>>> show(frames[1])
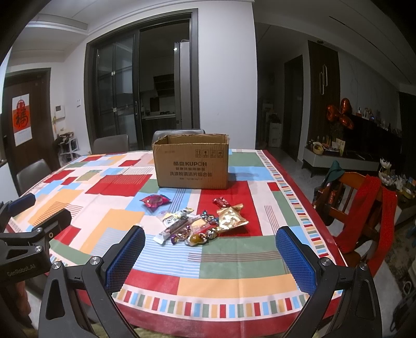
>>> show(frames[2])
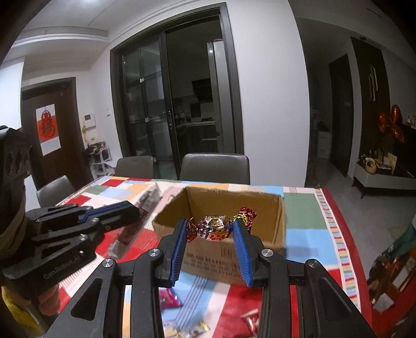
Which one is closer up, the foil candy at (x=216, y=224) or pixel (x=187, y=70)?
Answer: the foil candy at (x=216, y=224)
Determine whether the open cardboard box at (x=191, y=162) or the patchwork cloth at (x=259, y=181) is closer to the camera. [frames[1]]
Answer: the open cardboard box
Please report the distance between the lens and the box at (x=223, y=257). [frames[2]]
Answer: ~9.5 inches
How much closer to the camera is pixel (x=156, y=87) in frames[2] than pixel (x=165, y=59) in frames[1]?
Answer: 54.3 inches
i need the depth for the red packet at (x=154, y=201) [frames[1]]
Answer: ~16.8 inches
